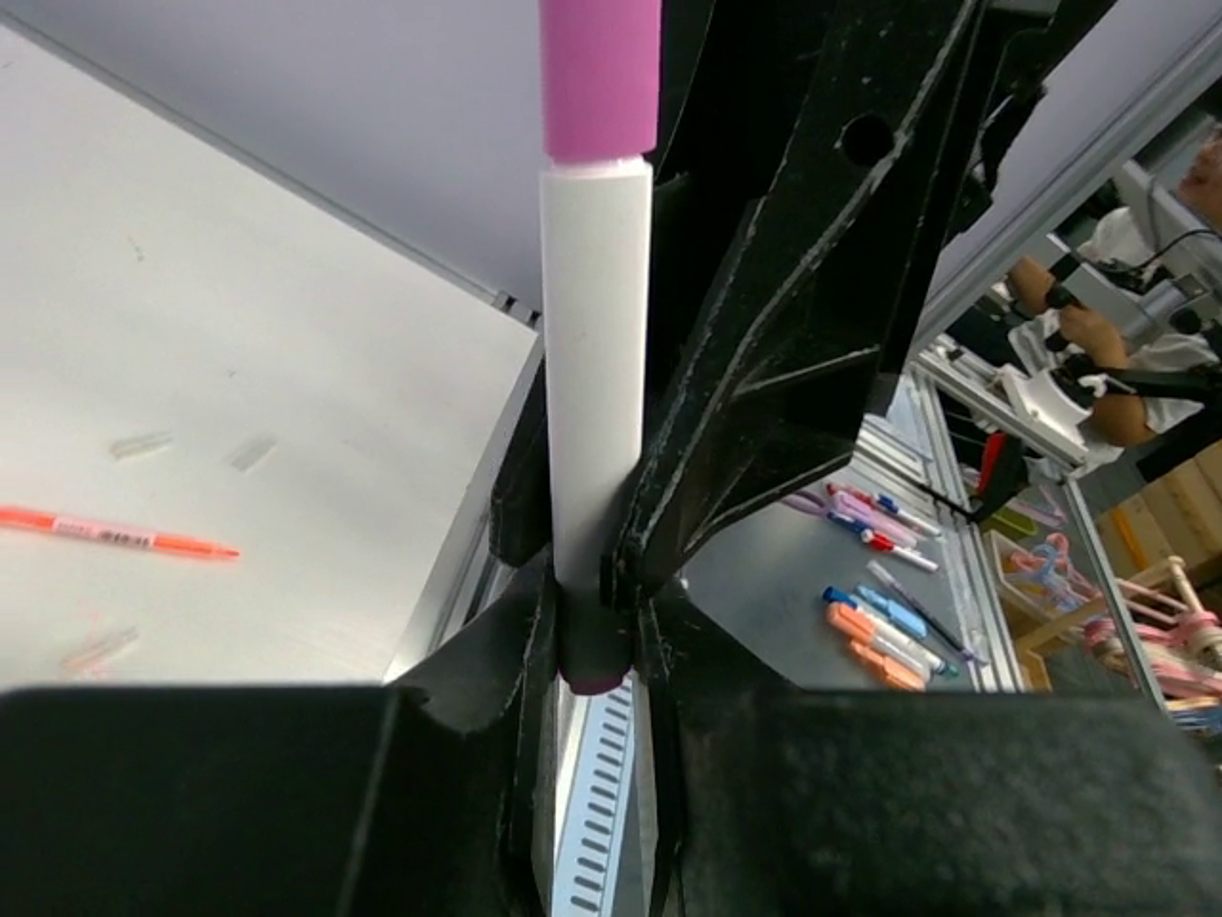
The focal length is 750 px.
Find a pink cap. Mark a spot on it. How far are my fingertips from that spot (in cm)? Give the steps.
Where the fingertips would meet: at (604, 562), depth ≈ 14.9 cm
Pink cap: at (600, 42), depth ≈ 7.2 cm
Ahead = object depth - fingertip depth = 7.2 - 14.9 = -7.7 cm
Right of the fingertips ≈ 0.1 cm
Down from the fingertips ≈ -6.1 cm
Straight-line distance = sqrt(ahead^2 + right^2 + down^2) = sqrt((-7.7)^2 + 0.1^2 + (-6.1)^2) = 9.8 cm
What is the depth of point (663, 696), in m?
0.075
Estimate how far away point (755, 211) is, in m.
0.114
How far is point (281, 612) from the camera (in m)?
0.439
